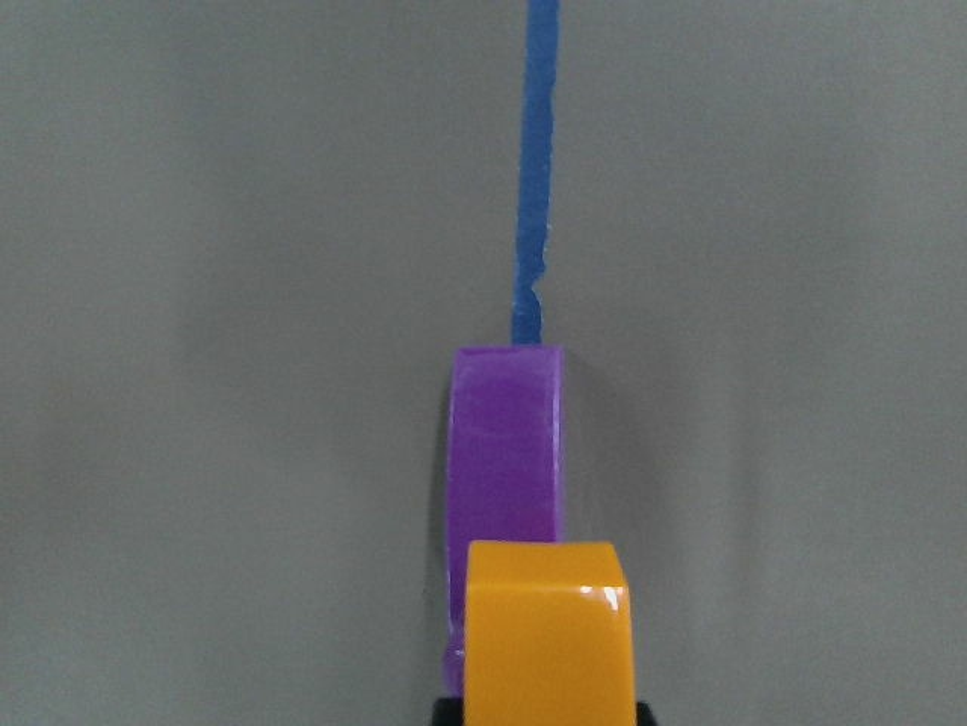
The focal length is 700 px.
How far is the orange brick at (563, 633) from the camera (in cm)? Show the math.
Physical size ≈ 3.1 cm
Edge pixels: (464, 633), (632, 633)
Size in pixels = 632 - 464 = 168 px
Distance from the camera = focal length * physical size / size in pixels = 700 * 3.1 / 168 = 12.9 cm
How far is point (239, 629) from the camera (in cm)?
24.2
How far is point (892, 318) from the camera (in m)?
0.202
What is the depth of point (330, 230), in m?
0.228
